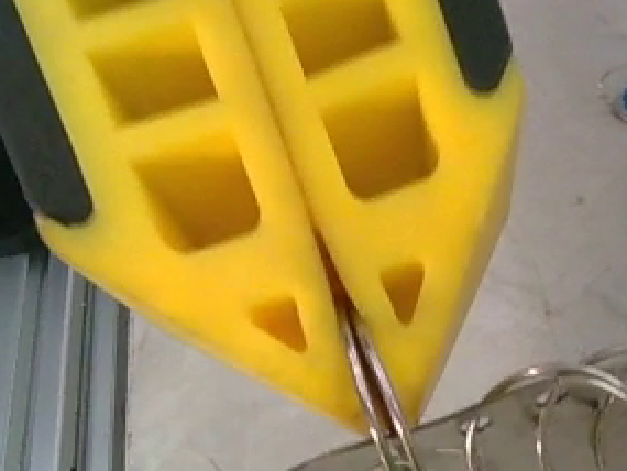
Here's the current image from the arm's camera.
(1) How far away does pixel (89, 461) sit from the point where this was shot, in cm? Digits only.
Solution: 29.5
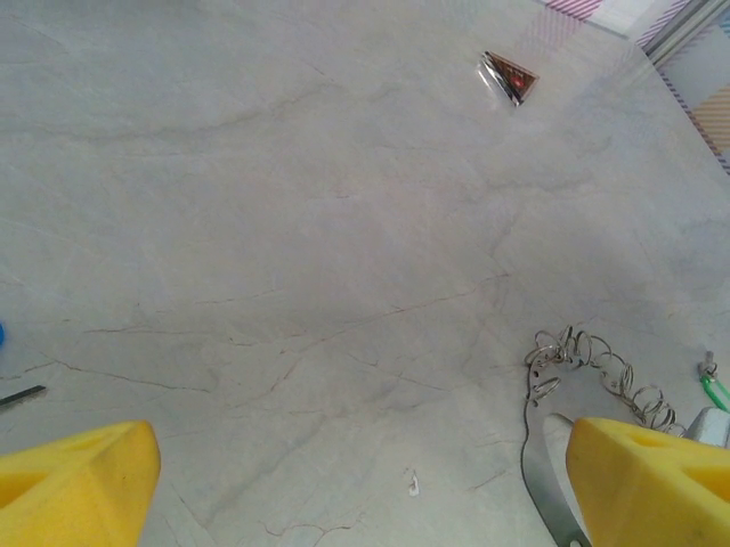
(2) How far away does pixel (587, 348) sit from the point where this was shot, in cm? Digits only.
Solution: 31.0
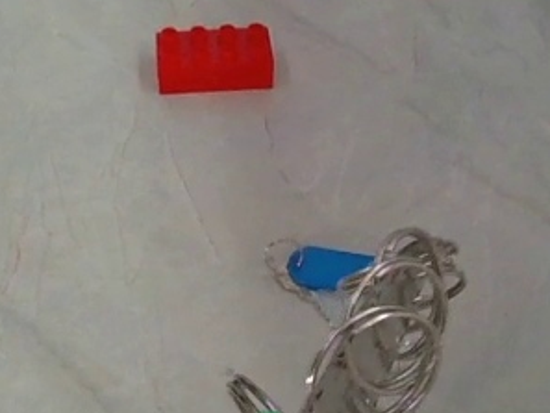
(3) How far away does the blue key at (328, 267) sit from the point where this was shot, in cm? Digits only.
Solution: 32.9
